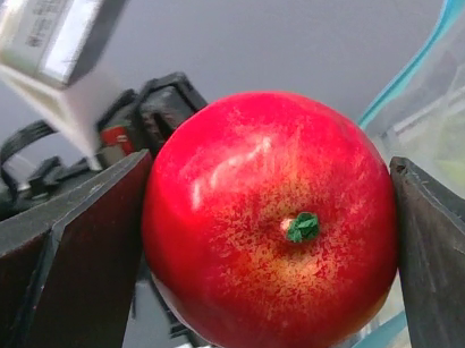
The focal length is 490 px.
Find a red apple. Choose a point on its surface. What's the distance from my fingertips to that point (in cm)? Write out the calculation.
Where the fingertips would meet: pixel (271, 166), depth ≈ 14.9 cm
Red apple: pixel (269, 228), depth ≈ 11.0 cm
Forward = object depth − fingertip depth = 11.0 − 14.9 = -3.9 cm
Right of the fingertips ≈ 0.1 cm
Down from the fingertips ≈ 0.9 cm
Distance = √(forward² + right² + down²) = √((-3.9)² + 0.1² + 0.9²) = 4.0 cm
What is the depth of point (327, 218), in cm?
11.3
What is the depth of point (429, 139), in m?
0.533
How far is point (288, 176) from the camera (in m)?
0.113
